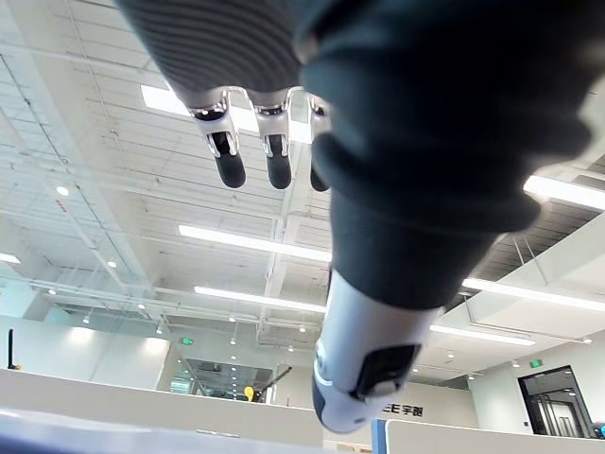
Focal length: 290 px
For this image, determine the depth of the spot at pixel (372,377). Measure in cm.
7.1 cm
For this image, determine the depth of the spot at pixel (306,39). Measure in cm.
5.1 cm
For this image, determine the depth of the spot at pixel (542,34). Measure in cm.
3.9 cm
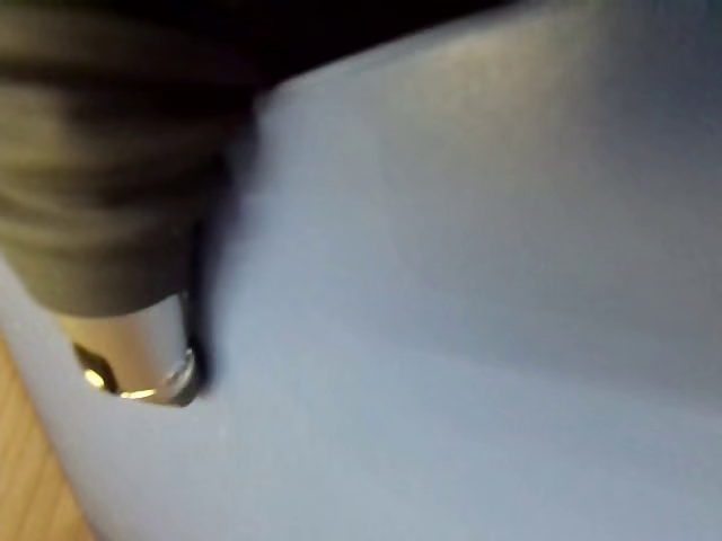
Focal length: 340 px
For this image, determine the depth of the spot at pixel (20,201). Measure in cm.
7.2 cm
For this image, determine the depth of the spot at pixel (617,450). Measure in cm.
9.7 cm
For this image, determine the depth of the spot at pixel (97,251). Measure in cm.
8.5 cm
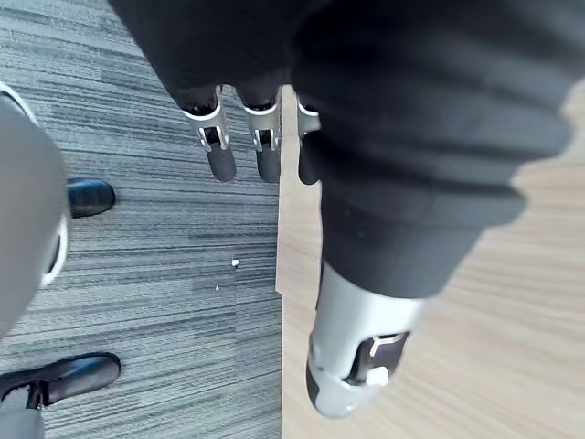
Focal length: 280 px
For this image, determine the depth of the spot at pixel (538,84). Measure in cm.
4.1 cm
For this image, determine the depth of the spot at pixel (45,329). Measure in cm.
47.6 cm
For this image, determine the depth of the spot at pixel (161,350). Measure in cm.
56.2 cm
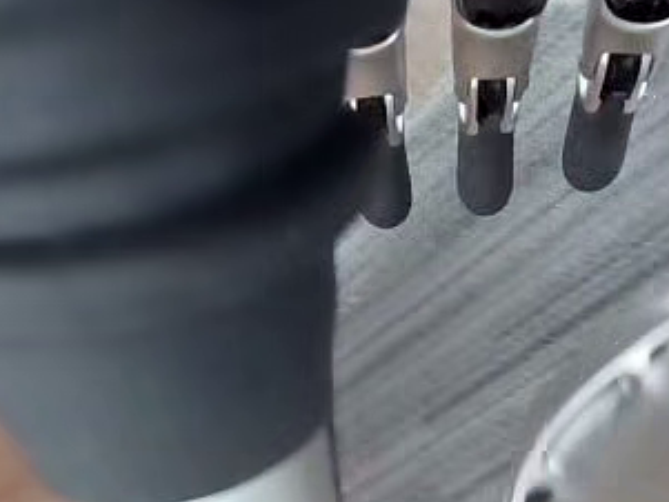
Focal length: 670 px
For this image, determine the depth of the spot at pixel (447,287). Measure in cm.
61.7 cm
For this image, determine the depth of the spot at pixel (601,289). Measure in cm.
56.1 cm
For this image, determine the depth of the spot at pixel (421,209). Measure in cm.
63.1 cm
